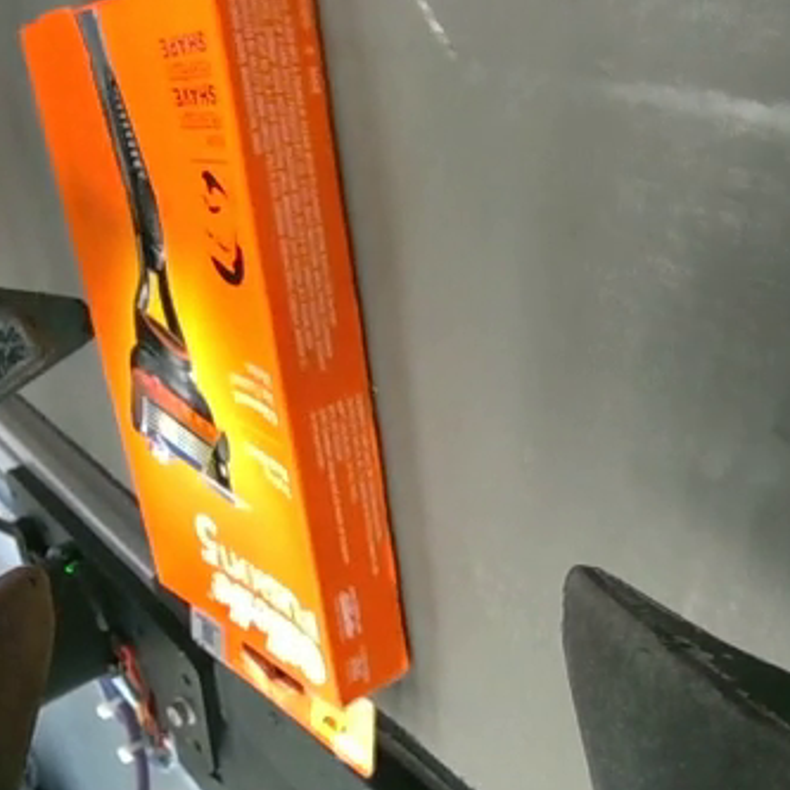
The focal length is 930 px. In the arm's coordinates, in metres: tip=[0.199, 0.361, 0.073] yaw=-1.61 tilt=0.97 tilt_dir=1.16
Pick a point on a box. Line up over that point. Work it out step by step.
Box: pixel (179, 88)
Where the gripper would land: (559, 464)
Offset right in the image ≈ -0.089 m
Offset up in the image ≈ 0.058 m
Image right, in the arm's axes = (cos(yaw), sin(yaw)) = (cos(-1.61), sin(-1.61)) = (-0.039, -0.999)
Image up, in the arm's axes = (-sin(yaw), cos(yaw)) = (0.999, -0.039)
Move = offset right × image right + offset up × image up = -0.089 × (-0.039, -0.999) + 0.058 × (0.999, -0.039) = (0.061, 0.087) m
Goal = tip + move = (0.199, 0.361) + (0.061, 0.087) = (0.260, 0.448) m
Length of the move = √(0.061² + 0.087²) = 0.106 m
Lined up to begin with (within 0.02 m)? 0.106 ≥ 0.02, so no
